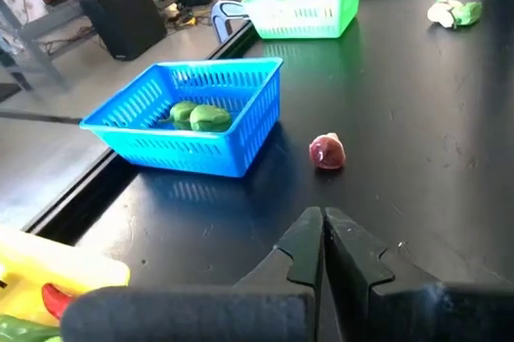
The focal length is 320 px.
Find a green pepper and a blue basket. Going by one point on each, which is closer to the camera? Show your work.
Green pepper: pixel (17, 326), depth ~ 18.9 cm
Blue basket: pixel (234, 84), depth ~ 31.5 cm
Compare the depths: 18.9 < 31.5
Closer to the camera: green pepper
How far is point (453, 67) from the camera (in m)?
0.326
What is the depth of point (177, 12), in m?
3.785
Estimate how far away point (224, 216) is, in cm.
23.7
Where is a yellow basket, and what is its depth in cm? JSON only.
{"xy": [27, 262], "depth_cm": 19.1}
